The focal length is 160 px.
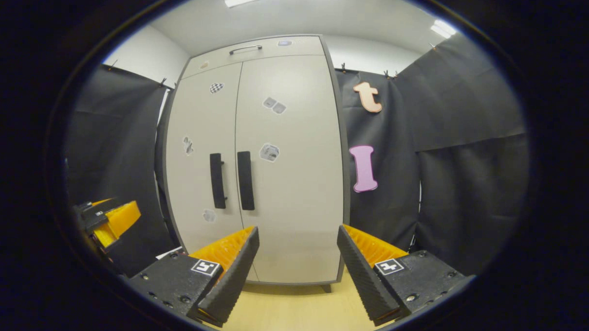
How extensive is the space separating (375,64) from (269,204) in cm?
148.7

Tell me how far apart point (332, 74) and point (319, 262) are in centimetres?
60.2

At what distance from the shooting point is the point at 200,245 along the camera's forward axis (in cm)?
37.8

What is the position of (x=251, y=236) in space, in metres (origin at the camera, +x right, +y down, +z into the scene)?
(-0.039, 0.074, 0.126)

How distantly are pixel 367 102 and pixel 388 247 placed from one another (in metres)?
1.126

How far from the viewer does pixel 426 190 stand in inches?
31.51

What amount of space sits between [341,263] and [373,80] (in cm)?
133.7

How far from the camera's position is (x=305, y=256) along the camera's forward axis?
1.191 ft

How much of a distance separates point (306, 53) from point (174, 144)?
0.518 metres

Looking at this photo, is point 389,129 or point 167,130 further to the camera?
point 389,129

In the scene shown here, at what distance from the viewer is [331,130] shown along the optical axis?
357mm

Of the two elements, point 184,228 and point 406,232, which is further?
point 406,232

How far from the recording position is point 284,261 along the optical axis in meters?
0.367

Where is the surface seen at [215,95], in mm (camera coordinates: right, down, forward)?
(-229, -232, 372)

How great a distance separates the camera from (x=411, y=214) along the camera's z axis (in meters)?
0.883

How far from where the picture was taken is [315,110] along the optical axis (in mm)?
360

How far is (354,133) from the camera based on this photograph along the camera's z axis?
0.940 m

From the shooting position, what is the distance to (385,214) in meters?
0.915

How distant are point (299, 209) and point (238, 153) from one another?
20.4cm

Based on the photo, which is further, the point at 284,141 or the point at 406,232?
the point at 406,232

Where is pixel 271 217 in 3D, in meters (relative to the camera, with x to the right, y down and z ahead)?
(-0.057, 0.146, 0.364)
